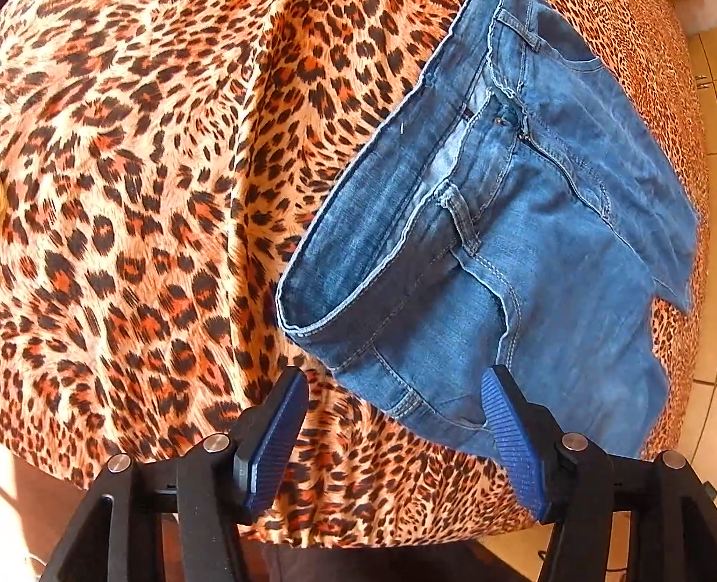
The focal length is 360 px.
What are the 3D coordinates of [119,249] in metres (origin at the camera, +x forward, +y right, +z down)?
(0.163, -0.131, -0.020)

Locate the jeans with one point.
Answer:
(494, 231)

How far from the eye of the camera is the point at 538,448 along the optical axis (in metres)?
0.073

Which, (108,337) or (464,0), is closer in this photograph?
(108,337)

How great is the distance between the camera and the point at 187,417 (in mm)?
184

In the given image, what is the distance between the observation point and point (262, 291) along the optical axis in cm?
19.4

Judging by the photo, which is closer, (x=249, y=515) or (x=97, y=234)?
(x=249, y=515)

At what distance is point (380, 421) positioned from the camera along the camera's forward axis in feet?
0.746

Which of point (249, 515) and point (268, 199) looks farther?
point (268, 199)

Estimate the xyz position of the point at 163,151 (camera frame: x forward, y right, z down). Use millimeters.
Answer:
(165, -109, -74)

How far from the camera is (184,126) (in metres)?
0.167

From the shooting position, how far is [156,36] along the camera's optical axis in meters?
0.149

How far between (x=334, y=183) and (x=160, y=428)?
0.180m

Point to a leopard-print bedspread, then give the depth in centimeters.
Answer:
(156, 144), 16.3 centimeters

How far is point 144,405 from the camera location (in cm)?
17.4

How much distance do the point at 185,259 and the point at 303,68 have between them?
13.3 centimetres

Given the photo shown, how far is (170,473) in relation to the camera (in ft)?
0.233

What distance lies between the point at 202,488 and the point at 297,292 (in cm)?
13.0

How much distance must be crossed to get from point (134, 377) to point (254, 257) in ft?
0.327
